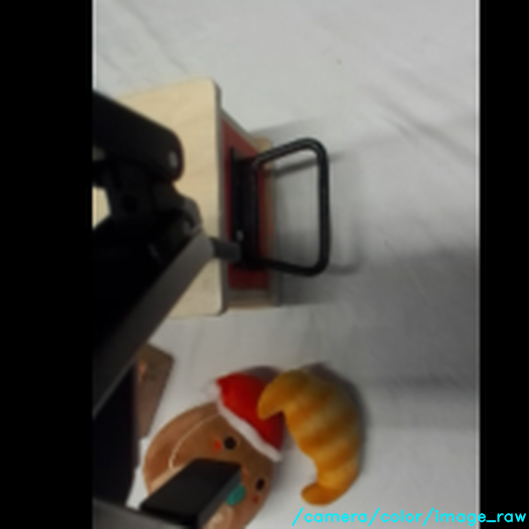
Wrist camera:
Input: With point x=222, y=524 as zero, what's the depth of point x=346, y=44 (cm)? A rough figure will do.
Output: 5cm
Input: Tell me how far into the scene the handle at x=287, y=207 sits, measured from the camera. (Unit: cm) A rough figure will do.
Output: 34cm
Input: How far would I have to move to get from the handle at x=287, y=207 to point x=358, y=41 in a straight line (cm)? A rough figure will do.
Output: 15cm
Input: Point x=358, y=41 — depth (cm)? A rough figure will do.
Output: 32cm
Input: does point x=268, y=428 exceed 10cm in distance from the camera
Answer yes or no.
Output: yes
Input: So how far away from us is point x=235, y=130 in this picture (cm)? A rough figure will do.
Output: 29cm
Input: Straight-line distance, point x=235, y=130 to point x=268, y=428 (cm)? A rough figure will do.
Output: 23cm
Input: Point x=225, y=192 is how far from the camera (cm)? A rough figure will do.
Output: 27cm
